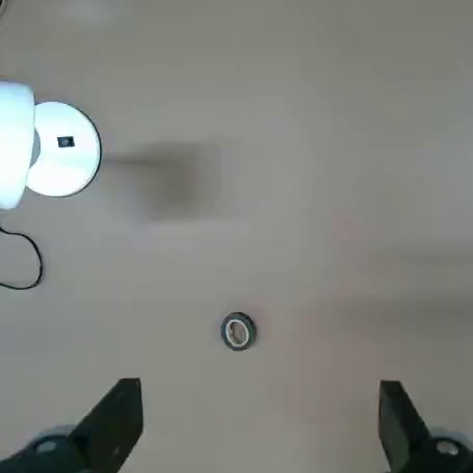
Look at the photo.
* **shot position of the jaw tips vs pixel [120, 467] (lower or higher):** higher
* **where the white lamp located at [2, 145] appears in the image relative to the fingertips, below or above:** above
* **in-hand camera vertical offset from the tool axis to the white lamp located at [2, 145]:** 4.6 inches up
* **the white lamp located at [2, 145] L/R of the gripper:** left
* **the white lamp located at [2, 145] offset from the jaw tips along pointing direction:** 7.1 inches
